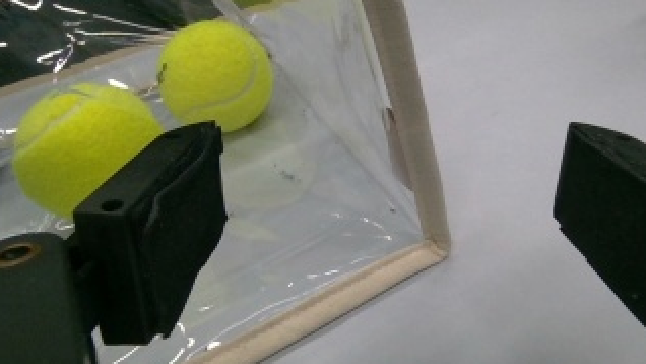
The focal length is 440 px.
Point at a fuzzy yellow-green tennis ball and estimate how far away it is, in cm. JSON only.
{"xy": [88, 127], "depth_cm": 20.5}
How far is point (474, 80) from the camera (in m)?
0.285
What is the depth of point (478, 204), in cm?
19.9
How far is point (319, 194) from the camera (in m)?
0.221
